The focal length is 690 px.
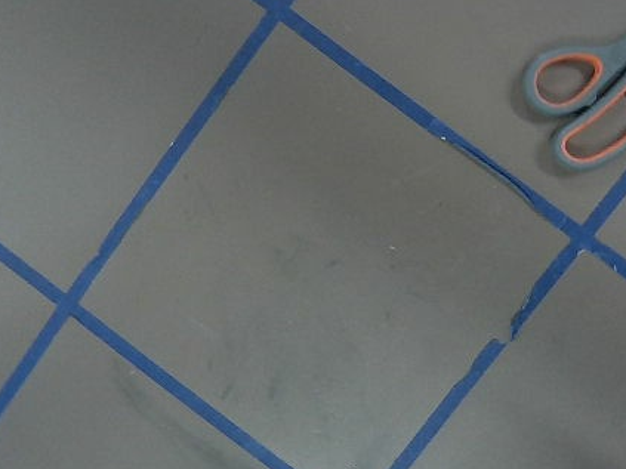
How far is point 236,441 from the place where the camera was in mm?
459

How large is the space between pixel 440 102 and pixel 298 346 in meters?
0.181

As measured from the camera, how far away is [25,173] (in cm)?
47.1

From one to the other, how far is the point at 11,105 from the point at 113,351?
175 mm

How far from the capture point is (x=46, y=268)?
0.472 metres

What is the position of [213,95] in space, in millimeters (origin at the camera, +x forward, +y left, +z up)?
(450, 63, 89)

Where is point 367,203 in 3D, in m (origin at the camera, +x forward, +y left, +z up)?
(0.439, -0.035, 0.020)

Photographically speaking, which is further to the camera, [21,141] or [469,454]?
[21,141]

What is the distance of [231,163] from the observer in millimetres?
451

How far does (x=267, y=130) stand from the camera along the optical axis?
0.446 m

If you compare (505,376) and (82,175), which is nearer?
(505,376)

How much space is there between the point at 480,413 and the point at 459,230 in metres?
0.119

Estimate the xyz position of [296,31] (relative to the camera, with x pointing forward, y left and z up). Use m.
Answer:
(0.441, 0.010, 0.128)

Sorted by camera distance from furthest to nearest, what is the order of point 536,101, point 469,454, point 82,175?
point 82,175, point 469,454, point 536,101

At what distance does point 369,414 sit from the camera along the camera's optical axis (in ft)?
1.460

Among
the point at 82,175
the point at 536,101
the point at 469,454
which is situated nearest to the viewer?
the point at 536,101

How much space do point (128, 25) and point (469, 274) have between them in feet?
0.890

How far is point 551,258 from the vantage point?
0.423m

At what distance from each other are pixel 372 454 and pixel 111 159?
0.258 m

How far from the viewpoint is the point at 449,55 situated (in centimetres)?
42.7

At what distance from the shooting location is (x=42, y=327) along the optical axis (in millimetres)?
475

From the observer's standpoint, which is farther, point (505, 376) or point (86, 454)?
point (86, 454)

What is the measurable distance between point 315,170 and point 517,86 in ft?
0.450
